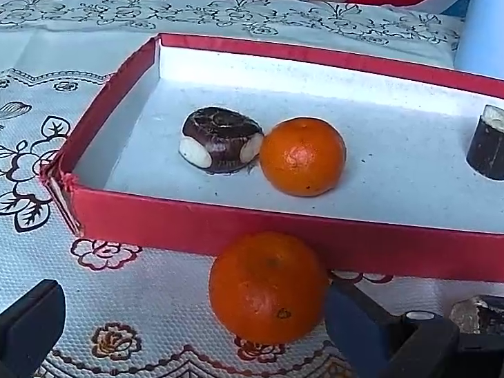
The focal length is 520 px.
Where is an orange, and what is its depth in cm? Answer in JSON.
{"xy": [265, 287], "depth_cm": 17.3}
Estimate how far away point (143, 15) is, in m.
0.527
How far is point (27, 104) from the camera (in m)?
0.341
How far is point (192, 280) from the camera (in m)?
0.210
